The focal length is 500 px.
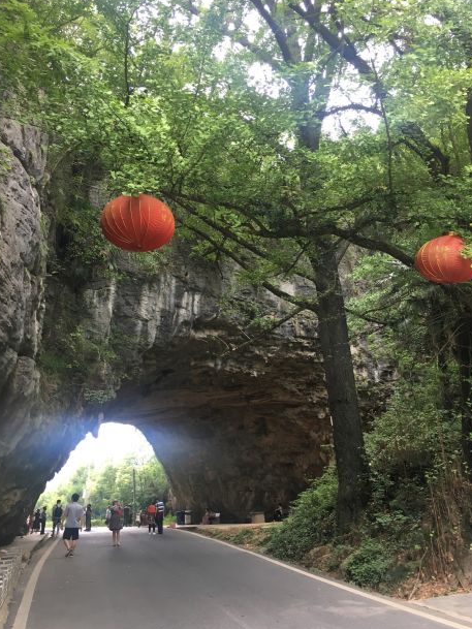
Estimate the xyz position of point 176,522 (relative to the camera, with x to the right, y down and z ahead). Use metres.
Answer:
(-3.46, 12.01, 28.79)

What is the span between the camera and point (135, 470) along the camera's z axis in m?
52.1

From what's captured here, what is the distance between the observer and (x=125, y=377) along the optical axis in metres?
13.6

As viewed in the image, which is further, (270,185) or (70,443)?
(70,443)

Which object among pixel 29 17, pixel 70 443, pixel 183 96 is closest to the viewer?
pixel 29 17

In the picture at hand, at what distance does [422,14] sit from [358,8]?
0.90 meters

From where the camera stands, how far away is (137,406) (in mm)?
19193

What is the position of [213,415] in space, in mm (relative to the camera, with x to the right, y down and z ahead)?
(-935, 4186, 20695)

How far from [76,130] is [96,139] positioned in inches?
10.4

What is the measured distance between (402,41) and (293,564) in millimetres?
9457

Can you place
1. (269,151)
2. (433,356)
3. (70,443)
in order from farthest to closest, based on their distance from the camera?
1. (70,443)
2. (433,356)
3. (269,151)

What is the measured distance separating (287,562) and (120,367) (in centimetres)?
646

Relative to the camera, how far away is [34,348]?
25.8 ft

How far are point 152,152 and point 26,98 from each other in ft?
5.08

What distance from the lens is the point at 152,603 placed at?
614cm

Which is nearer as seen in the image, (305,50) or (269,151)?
(269,151)

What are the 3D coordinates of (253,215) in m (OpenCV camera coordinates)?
(0.26, -1.44, 7.41)

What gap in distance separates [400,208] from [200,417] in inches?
609

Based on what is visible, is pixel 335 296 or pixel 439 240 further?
pixel 335 296

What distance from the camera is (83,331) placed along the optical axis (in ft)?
37.8

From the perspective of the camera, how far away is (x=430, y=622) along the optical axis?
4.85 metres

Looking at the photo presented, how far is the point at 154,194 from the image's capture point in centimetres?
637

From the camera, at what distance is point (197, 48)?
6268mm
